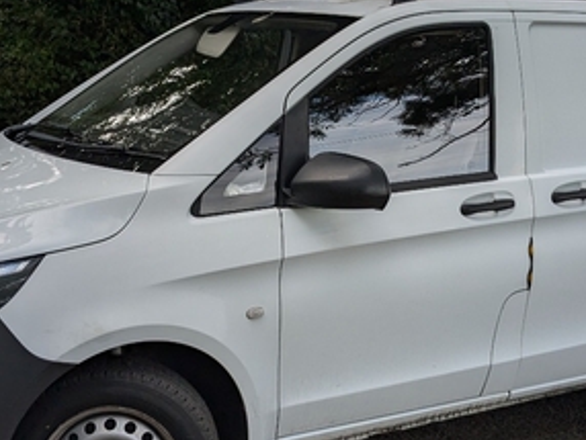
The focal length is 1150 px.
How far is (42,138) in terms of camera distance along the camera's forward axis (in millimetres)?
4559

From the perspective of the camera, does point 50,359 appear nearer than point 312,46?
Yes

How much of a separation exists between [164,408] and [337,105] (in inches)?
48.6

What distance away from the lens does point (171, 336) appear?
3.71m

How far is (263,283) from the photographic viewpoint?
3872mm

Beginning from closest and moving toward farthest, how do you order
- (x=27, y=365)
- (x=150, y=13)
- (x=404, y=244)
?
(x=27, y=365) < (x=404, y=244) < (x=150, y=13)

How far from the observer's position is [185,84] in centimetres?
449

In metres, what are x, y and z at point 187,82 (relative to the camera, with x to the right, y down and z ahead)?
(-0.41, -0.54, 4.49)

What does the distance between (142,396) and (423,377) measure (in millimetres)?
1124

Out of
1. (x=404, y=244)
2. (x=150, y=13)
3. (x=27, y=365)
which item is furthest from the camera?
(x=150, y=13)

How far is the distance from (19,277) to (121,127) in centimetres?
103

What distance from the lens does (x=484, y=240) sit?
4333 millimetres

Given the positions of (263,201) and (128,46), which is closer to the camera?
(263,201)

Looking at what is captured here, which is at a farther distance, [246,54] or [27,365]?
[246,54]

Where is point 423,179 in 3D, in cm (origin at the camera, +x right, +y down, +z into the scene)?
(48, -15, 424)

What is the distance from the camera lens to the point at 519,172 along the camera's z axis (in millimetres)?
4433

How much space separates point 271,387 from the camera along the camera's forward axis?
396cm

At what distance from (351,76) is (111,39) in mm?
4824

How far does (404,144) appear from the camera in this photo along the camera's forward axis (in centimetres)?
425

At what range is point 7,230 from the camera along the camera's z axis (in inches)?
141

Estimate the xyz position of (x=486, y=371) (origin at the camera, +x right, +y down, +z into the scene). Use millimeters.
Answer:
(748, 585, 4452)

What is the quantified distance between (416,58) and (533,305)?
1.08 metres

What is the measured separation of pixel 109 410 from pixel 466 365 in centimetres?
141
